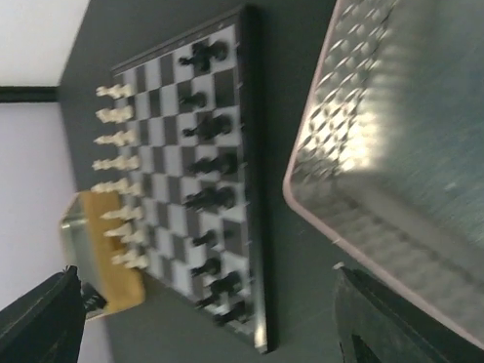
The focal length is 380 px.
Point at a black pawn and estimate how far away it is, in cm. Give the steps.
Pixel: (238, 312)
Endpoints: (215, 324), (246, 309)
Size in pixels = sqrt((246 - 215)^2 + (324 - 309)^2) = 34 px
Physical size: about 2.9 cm
Distance from the camera = focal length * physical size / size in pixels = 380 * 2.9 / 34 = 32.4 cm
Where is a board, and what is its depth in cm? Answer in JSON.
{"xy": [156, 76], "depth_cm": 41.7}
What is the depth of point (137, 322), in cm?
57.7
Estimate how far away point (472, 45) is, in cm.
18.1
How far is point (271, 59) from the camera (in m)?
0.292
